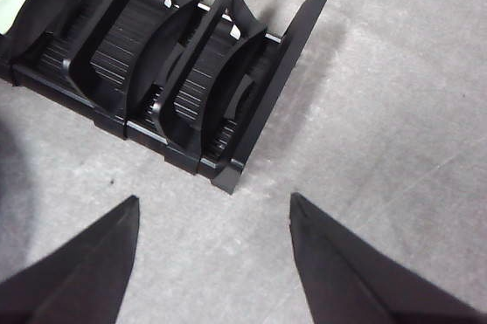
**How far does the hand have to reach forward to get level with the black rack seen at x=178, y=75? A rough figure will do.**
0.09 metres.

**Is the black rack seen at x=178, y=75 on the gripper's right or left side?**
Left.

